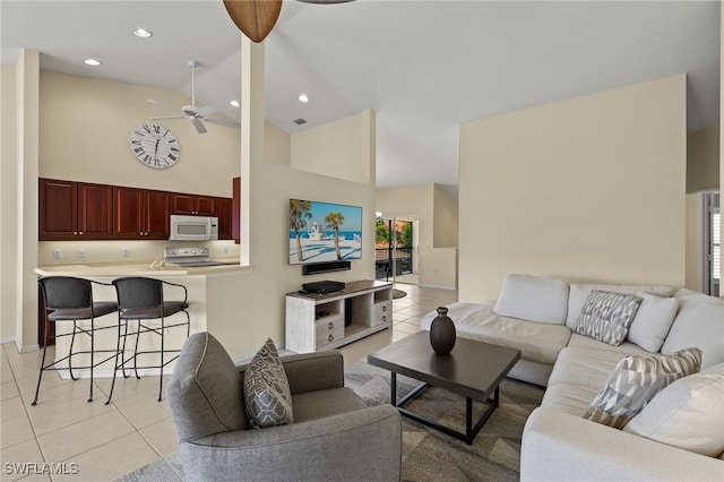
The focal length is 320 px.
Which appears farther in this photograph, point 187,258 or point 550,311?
point 187,258

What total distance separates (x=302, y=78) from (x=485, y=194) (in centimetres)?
296

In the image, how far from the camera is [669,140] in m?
3.24

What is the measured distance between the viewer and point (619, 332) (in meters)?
2.49

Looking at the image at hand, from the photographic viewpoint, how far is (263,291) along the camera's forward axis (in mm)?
3449

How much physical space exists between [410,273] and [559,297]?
610 centimetres

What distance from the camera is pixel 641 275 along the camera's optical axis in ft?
11.1

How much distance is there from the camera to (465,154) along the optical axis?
15.1ft

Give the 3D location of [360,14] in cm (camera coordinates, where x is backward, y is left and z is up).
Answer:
(-302, 2, 216)

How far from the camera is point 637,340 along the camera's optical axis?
2.43 m

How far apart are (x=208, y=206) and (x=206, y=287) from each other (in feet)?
9.72

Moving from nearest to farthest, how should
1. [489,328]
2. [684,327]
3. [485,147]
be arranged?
[684,327] < [489,328] < [485,147]

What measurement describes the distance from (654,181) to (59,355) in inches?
246

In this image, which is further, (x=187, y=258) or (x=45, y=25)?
(x=187, y=258)

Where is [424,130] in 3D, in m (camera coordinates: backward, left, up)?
(-5.23, -1.04, 1.83)

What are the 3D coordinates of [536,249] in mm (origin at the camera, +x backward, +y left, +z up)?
(-4016, -2219, -108)

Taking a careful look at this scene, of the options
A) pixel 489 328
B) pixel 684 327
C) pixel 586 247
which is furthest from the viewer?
pixel 586 247

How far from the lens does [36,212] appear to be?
3.51 metres

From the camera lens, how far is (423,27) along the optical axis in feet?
10.2

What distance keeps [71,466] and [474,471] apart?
2230 millimetres

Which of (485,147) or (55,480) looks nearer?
(55,480)

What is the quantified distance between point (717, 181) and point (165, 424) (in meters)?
6.59

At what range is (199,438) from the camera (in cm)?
104
